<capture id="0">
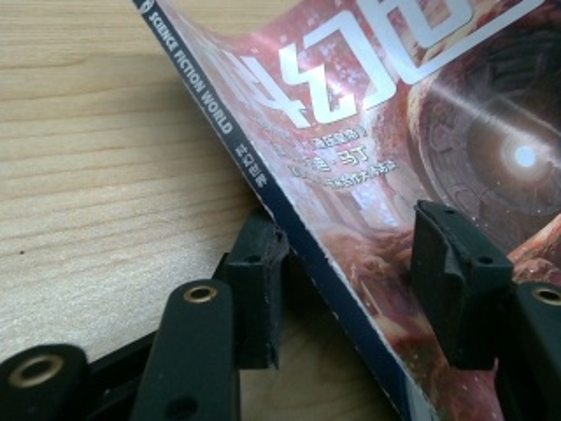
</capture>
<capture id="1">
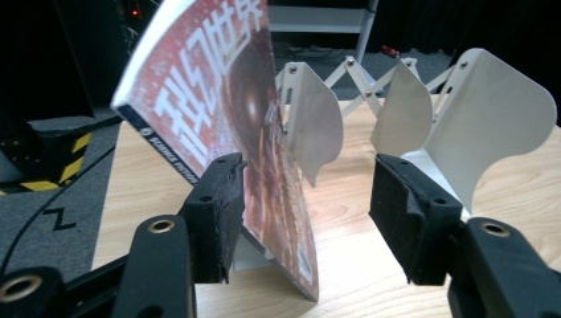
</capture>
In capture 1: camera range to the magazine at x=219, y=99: 7.6 inches
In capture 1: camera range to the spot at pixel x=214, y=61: 7.6 inches
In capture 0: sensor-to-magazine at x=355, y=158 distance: 4.8 inches
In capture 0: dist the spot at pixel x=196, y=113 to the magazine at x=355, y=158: 2.4 inches
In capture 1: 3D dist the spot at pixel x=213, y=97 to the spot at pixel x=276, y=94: 5.4 inches
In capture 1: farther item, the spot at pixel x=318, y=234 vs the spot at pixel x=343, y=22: The spot at pixel x=343, y=22
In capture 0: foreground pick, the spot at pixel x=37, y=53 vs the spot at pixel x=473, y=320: The spot at pixel x=473, y=320
